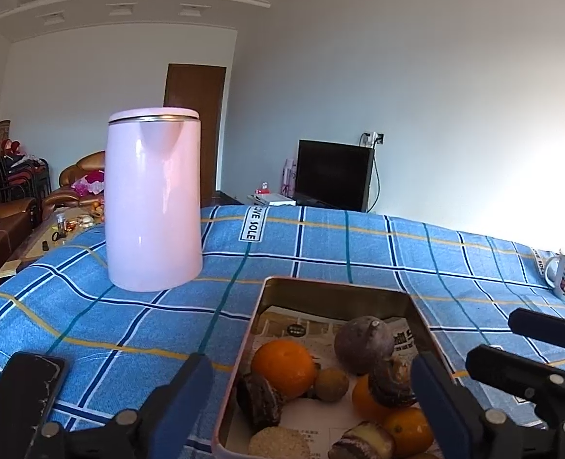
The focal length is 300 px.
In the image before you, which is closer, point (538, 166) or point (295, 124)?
point (538, 166)

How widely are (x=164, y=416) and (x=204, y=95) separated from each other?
4611mm

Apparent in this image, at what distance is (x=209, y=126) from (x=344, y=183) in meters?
3.08

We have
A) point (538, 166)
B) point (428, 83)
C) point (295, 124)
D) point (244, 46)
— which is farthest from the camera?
point (244, 46)

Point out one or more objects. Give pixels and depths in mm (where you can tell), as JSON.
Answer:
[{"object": "black phone", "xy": [11, 426]}, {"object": "small brown fruit", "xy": [332, 385], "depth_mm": 189}, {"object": "purple round fruit", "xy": [363, 343], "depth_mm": 210}, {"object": "tall pink kettle", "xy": [152, 200], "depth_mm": 317}]

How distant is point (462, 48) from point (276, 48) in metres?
2.23

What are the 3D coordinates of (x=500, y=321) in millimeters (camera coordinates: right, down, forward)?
(300, 116, 314)

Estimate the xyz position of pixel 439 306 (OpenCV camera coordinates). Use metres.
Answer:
(0.208, 0.097, 0.344)

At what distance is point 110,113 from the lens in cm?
330.1

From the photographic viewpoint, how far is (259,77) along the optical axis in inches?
127.70

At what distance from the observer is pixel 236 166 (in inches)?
155.10

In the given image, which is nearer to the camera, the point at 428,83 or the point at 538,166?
the point at 538,166

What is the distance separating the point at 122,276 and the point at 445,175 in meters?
1.54

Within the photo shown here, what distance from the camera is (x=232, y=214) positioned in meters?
0.51

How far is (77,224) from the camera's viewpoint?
158.3 centimetres

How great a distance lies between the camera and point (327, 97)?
2204 millimetres

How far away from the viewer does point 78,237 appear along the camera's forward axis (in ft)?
1.31

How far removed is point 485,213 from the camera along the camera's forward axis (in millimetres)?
1201
